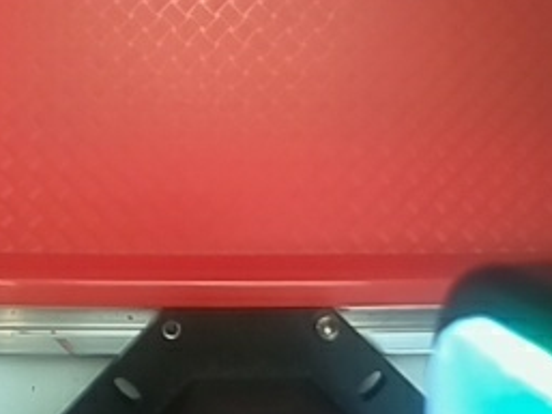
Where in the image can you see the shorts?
This photo doesn't show any shorts.
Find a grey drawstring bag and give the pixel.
I don't see the grey drawstring bag anywhere in the frame.
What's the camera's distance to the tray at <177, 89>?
The tray at <177, 89> sits about 28.2 centimetres away.
